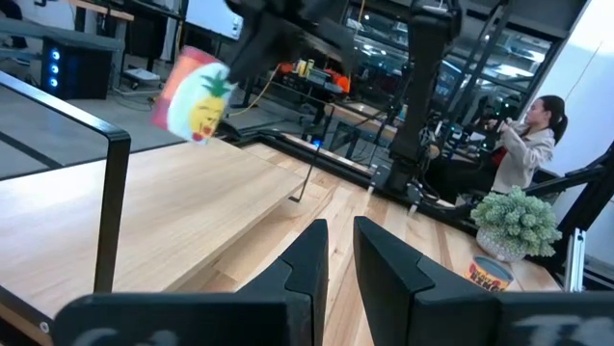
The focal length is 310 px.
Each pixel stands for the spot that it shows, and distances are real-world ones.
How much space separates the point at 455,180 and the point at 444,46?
1853 mm

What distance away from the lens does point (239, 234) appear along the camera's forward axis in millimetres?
346

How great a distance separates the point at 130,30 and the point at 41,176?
3.487 m

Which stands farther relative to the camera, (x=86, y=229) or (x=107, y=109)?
(x=107, y=109)

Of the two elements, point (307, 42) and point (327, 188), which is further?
point (327, 188)

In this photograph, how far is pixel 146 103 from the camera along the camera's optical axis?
3.043 metres

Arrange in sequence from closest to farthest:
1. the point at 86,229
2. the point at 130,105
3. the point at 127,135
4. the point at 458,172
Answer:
1. the point at 127,135
2. the point at 86,229
3. the point at 458,172
4. the point at 130,105

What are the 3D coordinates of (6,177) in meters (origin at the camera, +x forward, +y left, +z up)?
(0.288, 0.277, -0.004)

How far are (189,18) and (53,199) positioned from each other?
3.954 meters

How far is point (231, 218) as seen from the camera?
36.1 centimetres

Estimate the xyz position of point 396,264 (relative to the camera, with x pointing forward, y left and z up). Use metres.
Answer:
(0.069, -0.020, -0.021)

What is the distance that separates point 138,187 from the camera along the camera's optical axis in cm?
35.5

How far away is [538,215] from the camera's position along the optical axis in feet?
1.871

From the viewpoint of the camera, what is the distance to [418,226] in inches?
24.96

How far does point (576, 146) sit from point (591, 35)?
42.29 inches

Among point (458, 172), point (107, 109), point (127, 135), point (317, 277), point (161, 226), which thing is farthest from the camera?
point (107, 109)

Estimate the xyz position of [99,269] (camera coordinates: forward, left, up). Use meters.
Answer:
(0.160, 0.107, -0.050)

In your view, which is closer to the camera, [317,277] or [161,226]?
[317,277]

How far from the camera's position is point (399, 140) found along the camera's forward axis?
70.1 cm

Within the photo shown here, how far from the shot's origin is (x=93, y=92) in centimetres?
266.3

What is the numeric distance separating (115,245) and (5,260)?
12.1 cm

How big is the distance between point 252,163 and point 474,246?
1.595 ft

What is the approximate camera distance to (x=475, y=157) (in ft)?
7.019
